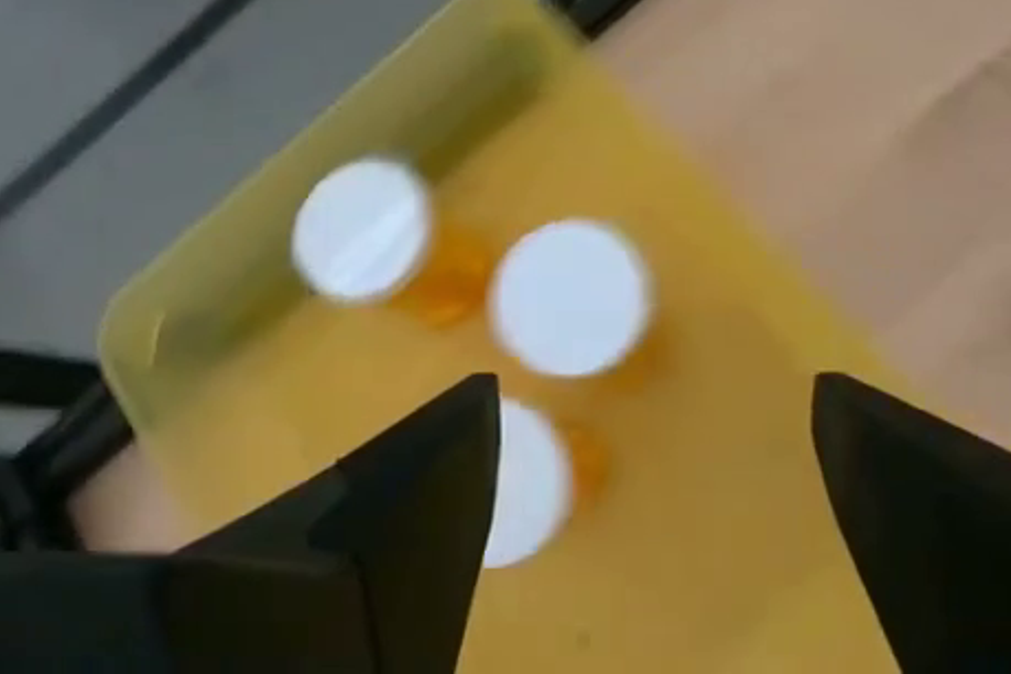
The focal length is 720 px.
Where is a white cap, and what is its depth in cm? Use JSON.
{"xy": [362, 232], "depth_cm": 21.4}
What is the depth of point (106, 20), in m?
1.523
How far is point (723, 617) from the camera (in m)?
0.234
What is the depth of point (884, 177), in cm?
25.4
